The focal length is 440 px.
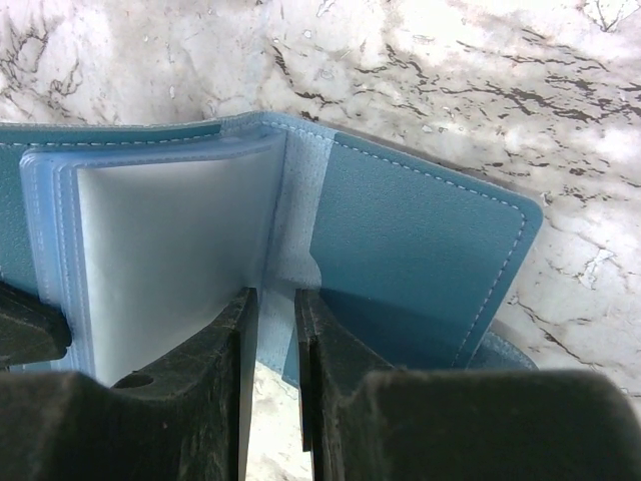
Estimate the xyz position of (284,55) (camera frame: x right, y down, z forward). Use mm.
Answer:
(-12, -62, 145)

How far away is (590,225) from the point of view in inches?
4.67

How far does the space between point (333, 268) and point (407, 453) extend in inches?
4.24

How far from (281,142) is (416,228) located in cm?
4.6

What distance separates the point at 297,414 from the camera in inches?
7.53

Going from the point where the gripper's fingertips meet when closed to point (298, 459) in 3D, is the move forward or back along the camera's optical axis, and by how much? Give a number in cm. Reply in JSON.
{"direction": "forward", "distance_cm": 5.2}

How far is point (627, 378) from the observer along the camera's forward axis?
0.125m

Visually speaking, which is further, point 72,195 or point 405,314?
point 405,314

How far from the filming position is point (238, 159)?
0.388 feet

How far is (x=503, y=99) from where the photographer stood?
11.9 centimetres

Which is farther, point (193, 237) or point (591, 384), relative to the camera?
point (193, 237)

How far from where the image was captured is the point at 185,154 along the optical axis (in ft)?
0.361

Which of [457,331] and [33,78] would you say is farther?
[33,78]

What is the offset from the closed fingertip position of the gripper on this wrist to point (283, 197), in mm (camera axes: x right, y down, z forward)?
(3, -33, -11)

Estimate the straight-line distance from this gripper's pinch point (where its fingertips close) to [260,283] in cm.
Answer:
0.9

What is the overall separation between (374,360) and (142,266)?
0.069 meters

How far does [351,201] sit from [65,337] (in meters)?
0.088

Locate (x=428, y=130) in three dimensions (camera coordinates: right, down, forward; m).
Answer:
(0.032, -0.033, 0.131)

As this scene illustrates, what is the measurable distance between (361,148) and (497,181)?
0.040 metres

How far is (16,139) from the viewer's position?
0.316ft

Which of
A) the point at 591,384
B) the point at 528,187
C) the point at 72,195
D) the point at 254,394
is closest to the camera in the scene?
the point at 591,384

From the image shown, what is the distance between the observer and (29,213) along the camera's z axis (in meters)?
0.101

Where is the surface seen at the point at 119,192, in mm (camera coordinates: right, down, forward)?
(-50, -12, 105)

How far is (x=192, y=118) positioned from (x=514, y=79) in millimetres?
116

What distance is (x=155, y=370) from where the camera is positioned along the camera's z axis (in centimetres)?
7.7

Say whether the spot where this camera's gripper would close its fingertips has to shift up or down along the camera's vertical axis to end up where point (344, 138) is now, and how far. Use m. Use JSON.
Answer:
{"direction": "up", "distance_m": 0.049}

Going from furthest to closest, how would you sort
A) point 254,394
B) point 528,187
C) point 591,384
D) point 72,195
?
point 254,394 > point 528,187 > point 72,195 > point 591,384
